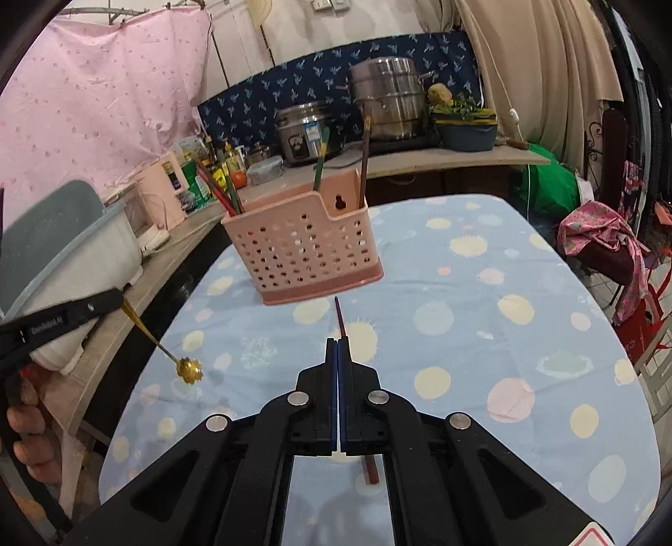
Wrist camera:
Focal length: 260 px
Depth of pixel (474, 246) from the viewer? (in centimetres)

36

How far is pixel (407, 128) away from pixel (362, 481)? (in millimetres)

987

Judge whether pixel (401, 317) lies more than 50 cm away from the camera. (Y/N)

N

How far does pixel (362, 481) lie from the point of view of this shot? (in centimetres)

17

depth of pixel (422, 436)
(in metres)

0.06

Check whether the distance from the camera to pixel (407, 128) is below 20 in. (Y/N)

N

